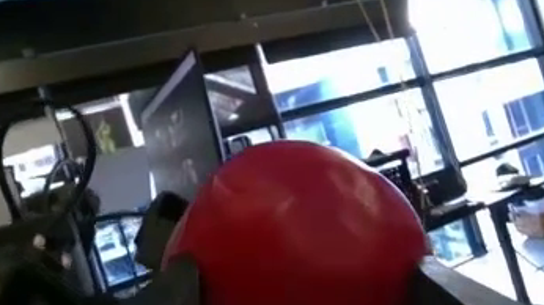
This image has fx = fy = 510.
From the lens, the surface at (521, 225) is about 479.5 cm away.
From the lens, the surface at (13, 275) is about 23.0 cm away.
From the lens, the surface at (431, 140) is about 466.1 cm away.
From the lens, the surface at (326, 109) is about 433.8 cm away.
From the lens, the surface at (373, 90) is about 452.7 cm away.
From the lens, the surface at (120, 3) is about 360.5 cm away.
